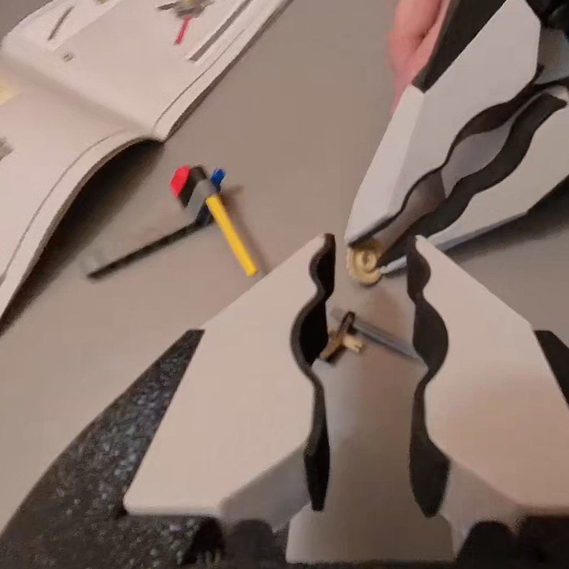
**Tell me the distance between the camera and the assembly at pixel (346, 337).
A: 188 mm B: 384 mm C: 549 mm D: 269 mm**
A: 188 mm

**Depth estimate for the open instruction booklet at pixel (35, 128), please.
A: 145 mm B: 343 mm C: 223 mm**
C: 223 mm

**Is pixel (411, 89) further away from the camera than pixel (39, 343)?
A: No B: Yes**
A: No

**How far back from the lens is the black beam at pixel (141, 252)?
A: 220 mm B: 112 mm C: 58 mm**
A: 220 mm

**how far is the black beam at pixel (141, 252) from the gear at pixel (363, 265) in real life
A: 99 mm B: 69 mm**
A: 99 mm

